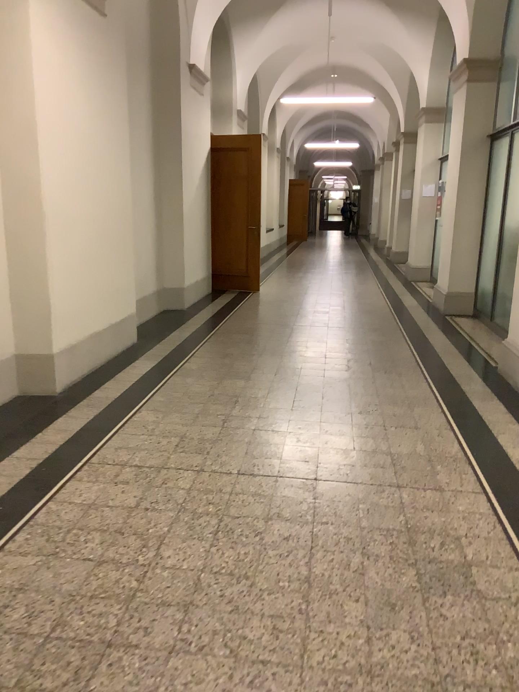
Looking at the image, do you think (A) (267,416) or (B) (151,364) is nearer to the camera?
(A) (267,416)

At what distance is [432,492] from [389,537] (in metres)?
0.50

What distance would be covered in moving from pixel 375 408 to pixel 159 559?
2.10 m

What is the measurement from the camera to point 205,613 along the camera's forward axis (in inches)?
75.1

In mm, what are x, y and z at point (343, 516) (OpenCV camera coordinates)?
(376, 787, 2537)

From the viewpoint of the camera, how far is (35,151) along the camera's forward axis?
12.0 ft

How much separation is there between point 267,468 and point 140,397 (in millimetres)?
1343

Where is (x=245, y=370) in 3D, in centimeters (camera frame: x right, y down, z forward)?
(-10, 26, 466)

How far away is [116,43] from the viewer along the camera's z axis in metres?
4.96

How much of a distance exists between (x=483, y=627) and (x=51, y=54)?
3.97 m

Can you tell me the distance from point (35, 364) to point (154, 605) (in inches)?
98.2

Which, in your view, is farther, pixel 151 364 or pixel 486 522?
pixel 151 364

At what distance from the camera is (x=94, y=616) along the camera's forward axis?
6.18ft

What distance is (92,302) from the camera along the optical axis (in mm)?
4672

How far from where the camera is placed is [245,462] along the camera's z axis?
3047 mm

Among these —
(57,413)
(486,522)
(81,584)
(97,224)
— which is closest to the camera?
(81,584)

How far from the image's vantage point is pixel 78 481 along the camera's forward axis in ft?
9.13

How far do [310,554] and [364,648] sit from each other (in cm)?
50

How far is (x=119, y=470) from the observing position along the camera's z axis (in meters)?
2.91

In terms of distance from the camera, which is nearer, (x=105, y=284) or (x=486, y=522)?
(x=486, y=522)

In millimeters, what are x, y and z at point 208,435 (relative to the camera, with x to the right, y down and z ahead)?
(-297, 572, 3389)

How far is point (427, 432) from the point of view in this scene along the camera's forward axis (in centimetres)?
349

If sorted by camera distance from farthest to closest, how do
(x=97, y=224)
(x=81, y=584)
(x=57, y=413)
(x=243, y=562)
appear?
(x=97, y=224), (x=57, y=413), (x=243, y=562), (x=81, y=584)
